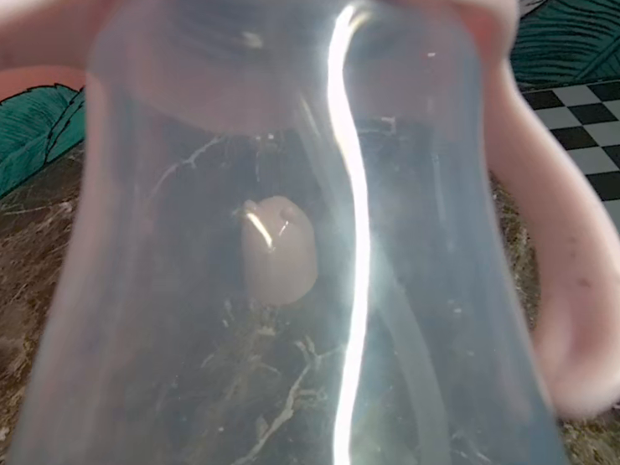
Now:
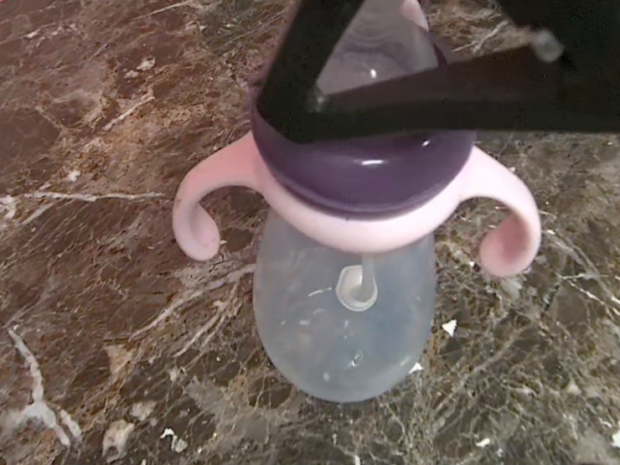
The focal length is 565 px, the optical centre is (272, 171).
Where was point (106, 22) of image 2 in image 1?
[24, 260]
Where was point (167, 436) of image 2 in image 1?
out of view
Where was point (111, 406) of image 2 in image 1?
out of view
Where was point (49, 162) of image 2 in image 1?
out of view
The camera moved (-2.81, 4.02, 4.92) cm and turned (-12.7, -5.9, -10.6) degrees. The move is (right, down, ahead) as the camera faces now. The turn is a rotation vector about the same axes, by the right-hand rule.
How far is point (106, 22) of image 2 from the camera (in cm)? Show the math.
Same point in image 1: (24, 260)
Lens distortion: small, but non-square pixels can throw off triangulation
Depth: about 46.7 cm
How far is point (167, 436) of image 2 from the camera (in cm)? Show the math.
Same point in image 1: out of view, so can't triangulate
Depth: about 25.0 cm
